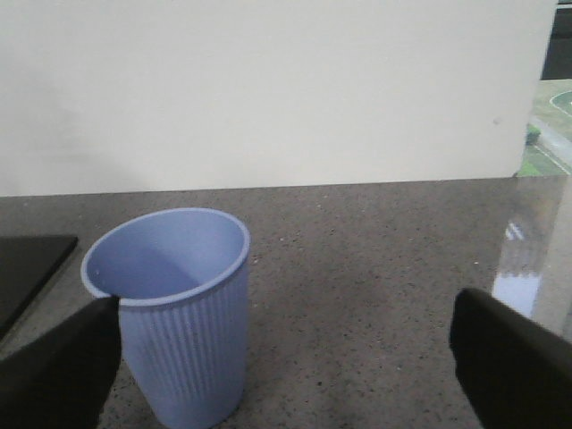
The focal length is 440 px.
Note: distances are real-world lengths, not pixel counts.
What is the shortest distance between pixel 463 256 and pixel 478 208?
0.089 meters

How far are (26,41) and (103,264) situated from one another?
1.105ft

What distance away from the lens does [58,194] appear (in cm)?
52.9

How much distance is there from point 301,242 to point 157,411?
8.11 inches

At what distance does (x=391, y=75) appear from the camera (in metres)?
0.457

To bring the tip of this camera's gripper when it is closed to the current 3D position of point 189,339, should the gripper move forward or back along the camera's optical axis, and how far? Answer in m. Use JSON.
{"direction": "forward", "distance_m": 0.087}

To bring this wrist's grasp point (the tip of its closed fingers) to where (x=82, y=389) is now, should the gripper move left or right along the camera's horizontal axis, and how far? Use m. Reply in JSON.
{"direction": "left", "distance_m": 0.044}

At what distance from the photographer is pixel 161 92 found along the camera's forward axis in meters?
0.469

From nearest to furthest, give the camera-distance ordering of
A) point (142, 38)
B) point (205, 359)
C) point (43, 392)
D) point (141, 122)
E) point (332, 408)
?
point (43, 392) → point (205, 359) → point (332, 408) → point (142, 38) → point (141, 122)

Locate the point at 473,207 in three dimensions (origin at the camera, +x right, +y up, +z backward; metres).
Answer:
(0.188, -0.003, -0.450)

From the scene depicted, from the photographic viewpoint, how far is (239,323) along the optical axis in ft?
0.749

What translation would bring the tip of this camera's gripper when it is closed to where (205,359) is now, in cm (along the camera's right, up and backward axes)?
(-4.2, -4.4, -9.9)

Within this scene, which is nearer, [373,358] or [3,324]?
[373,358]

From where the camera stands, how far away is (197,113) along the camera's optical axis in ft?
1.574

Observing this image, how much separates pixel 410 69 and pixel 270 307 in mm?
284

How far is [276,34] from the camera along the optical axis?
1.443 ft

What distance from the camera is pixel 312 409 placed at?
0.846 feet

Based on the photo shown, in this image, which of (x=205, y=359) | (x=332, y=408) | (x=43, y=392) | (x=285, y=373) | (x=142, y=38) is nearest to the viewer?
(x=43, y=392)

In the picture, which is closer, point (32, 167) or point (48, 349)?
point (48, 349)

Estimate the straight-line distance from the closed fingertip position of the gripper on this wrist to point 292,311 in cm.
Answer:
22.0

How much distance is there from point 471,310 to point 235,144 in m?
0.417

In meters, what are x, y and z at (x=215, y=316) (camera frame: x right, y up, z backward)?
(-0.035, -0.053, -0.207)

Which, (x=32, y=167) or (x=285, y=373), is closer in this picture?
(x=285, y=373)

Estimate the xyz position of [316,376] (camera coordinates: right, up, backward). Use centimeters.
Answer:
(1.7, -10.8, -27.8)

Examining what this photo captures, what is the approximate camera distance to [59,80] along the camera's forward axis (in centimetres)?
46.4

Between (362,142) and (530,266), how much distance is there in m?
0.213

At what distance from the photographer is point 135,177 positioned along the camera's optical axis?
51.9 cm
